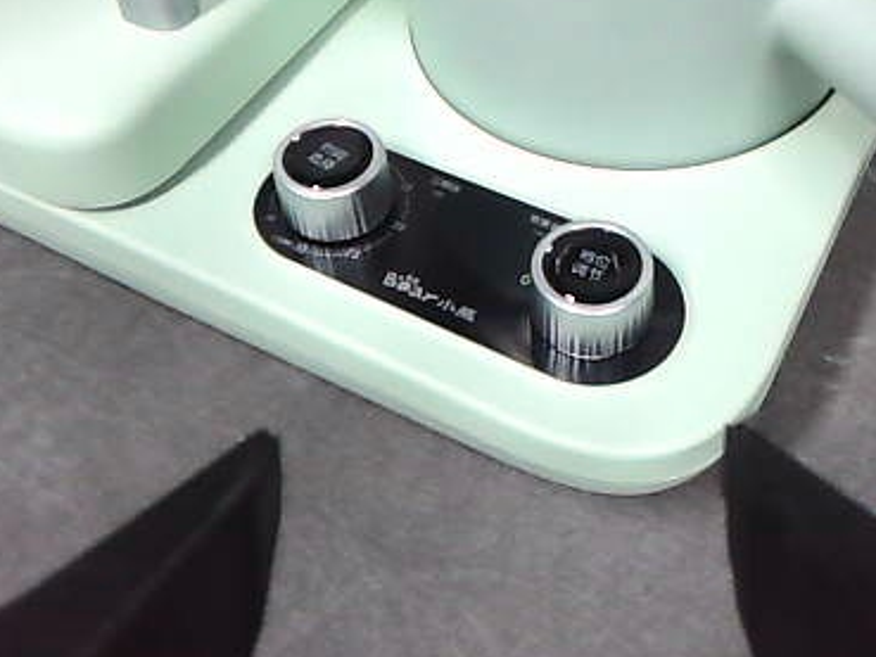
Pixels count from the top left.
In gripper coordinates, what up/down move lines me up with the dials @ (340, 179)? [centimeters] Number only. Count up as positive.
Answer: -3.1
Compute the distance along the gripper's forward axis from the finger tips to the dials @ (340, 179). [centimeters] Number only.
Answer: 18.4
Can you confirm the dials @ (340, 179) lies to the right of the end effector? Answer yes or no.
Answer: no
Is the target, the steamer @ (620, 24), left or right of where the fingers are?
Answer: right
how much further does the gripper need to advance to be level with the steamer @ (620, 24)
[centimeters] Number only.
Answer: 18.1
